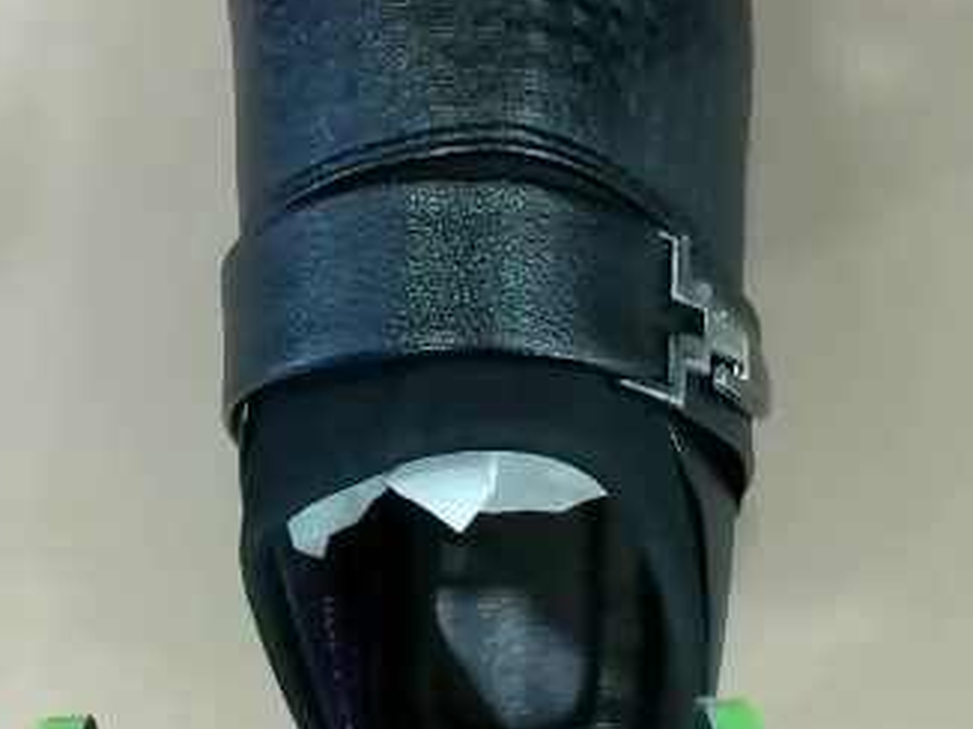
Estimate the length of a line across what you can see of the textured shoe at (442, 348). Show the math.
Real size ~ 7.2 cm
Opposite edges: (228, 357), (756, 336)
Size in pixels = sqrt((756 - 228)**2 + (357 - 336)**2) = 528 px
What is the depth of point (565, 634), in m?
0.148
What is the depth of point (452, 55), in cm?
13.3
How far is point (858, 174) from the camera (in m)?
0.191
